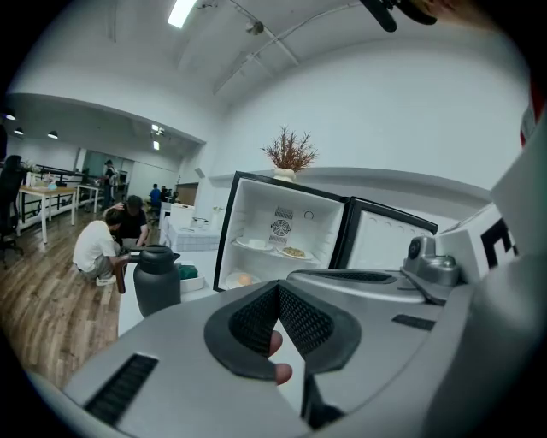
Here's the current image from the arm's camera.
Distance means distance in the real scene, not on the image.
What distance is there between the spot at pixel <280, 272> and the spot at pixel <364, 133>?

It's about 96.5 cm.

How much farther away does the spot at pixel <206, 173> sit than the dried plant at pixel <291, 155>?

165.6 cm behind.

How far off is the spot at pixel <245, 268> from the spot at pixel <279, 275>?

18.3 cm

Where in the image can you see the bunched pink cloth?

No bunched pink cloth in view, so I can't say.

